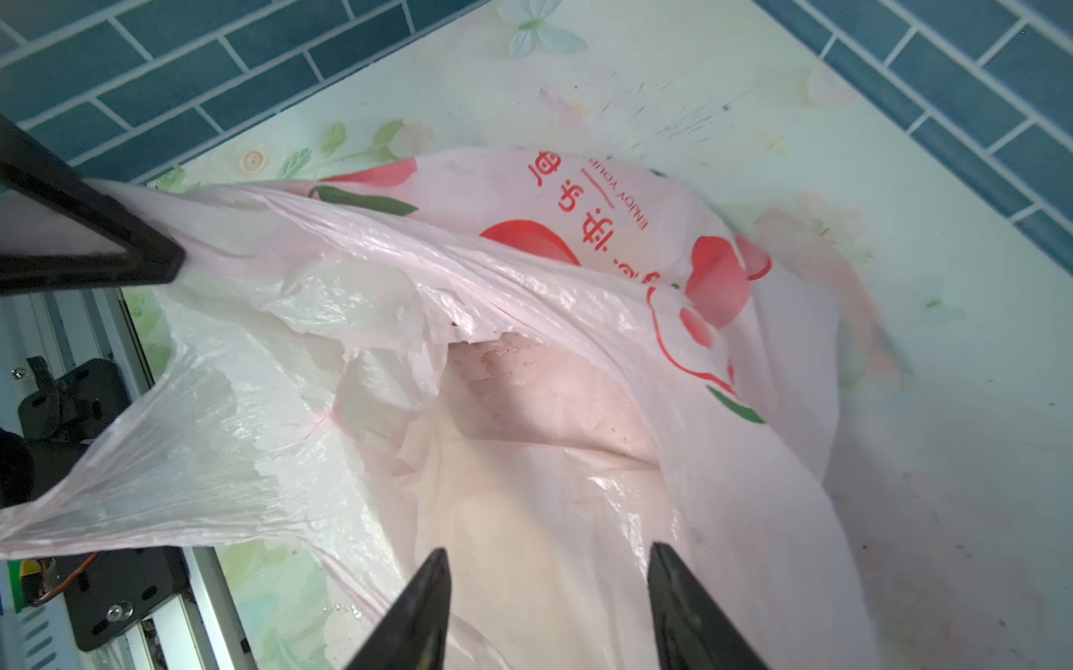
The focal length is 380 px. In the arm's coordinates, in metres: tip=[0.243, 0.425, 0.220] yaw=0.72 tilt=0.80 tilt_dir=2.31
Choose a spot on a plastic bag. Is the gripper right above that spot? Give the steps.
Plastic bag: pixel (326, 426)
Spot straight below the gripper: (545, 514)
Gap right in the picture ~ -0.093 m
Gap up in the picture ~ 0.040 m
Picture right, in the arm's axes = (cos(yaw), sin(yaw)) = (cos(0.72), sin(0.72)) = (0.752, 0.659)
Picture up, in the arm's axes = (-sin(yaw), cos(yaw)) = (-0.659, 0.752)
Move = gap right * picture right + gap up * picture up = -0.093 * (0.752, 0.659) + 0.040 * (-0.659, 0.752) = (-0.096, -0.031) m
Target = tip + move = (0.243, 0.425) + (-0.096, -0.031) = (0.147, 0.394) m
Length of the move = sqrt((-0.096)**2 + (-0.031)**2) = 0.101 m
Lined up (within 0.02 m)? 0.101 >= 0.02, so no
